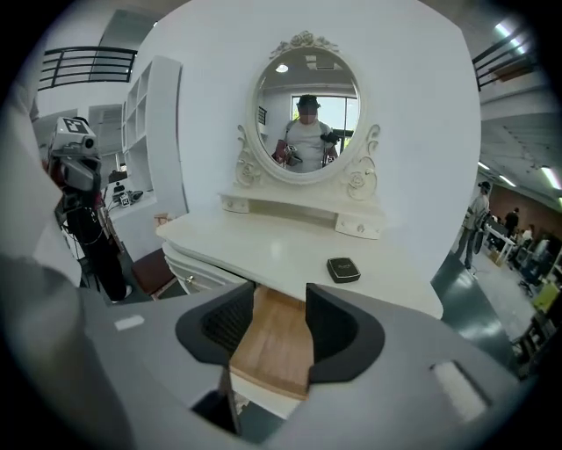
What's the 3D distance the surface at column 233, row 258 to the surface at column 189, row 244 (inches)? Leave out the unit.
6
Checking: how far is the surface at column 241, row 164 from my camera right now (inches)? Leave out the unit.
23
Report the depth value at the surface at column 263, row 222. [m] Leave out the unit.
0.51
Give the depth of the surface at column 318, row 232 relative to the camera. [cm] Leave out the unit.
46
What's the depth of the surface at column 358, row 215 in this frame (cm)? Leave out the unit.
41
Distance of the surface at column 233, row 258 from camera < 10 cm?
No.
